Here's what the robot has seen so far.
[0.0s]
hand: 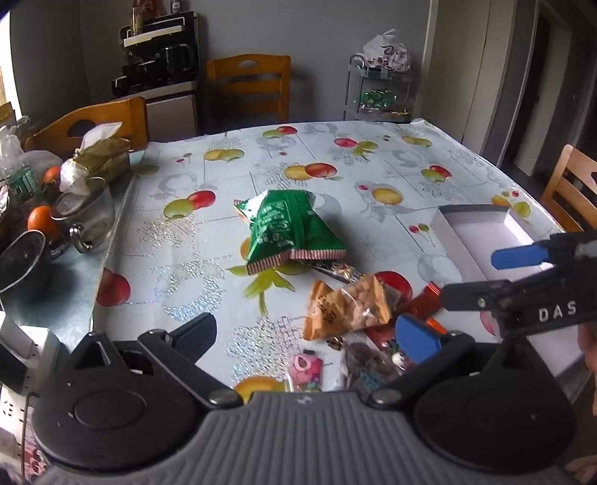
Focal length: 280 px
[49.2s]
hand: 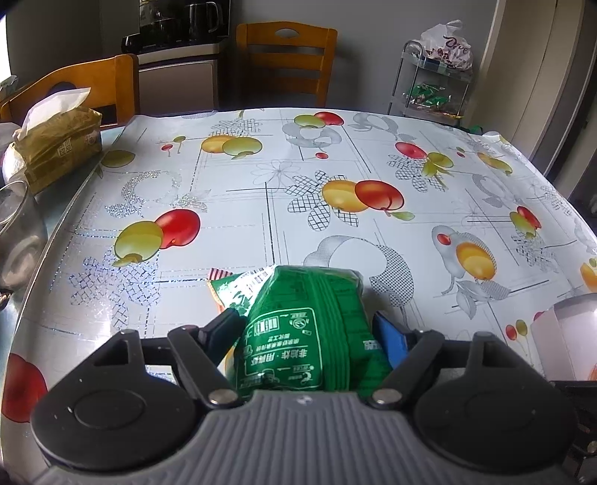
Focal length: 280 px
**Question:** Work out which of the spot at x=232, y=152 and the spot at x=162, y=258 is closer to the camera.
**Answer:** the spot at x=162, y=258

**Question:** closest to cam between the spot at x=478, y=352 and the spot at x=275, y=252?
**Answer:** the spot at x=478, y=352

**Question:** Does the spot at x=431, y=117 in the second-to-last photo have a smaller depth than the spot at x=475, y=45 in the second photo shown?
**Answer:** no

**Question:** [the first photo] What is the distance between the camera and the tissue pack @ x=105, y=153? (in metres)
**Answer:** 0.420 meters

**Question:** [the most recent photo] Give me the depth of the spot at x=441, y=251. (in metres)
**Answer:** 0.269 meters

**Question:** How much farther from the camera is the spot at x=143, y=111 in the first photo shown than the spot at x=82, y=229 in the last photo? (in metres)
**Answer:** 0.324 meters

